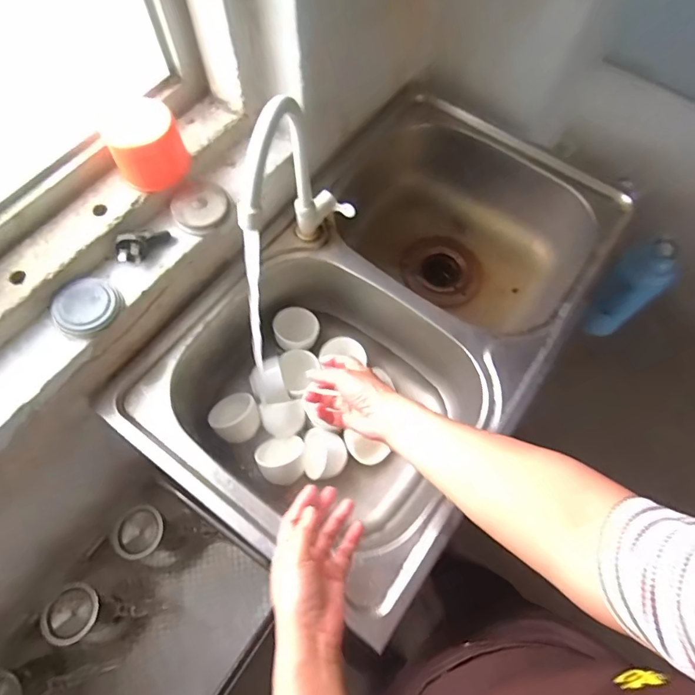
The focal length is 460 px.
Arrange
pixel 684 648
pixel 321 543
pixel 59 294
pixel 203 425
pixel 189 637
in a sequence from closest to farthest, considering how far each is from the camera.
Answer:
pixel 684 648 < pixel 321 543 < pixel 59 294 < pixel 203 425 < pixel 189 637

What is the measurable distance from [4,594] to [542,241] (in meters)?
1.103

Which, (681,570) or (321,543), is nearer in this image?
(681,570)

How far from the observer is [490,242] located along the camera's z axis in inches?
37.64

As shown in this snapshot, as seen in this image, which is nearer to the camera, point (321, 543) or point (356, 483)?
point (321, 543)

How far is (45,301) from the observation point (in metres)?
0.576

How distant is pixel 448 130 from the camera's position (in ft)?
2.853

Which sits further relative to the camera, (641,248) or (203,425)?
(641,248)

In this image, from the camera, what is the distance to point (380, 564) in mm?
568

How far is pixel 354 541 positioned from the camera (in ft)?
1.564

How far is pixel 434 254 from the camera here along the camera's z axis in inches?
37.55

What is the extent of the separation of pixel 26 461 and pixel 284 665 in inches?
17.93

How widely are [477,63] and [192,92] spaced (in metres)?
0.490

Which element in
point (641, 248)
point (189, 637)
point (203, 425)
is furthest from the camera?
point (641, 248)

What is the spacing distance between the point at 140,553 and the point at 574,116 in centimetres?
150.6

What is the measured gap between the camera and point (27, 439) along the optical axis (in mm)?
585

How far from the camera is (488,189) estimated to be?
900mm

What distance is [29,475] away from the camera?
0.637 meters

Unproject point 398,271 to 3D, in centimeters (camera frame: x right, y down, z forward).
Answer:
(10.2, -15.1, 92.8)

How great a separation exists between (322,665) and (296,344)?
1.638ft

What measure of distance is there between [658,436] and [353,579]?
1277 millimetres

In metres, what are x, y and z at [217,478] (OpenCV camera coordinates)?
(-0.168, 0.169, 0.599)

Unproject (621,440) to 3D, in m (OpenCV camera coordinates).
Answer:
(0.876, 0.298, 1.483)
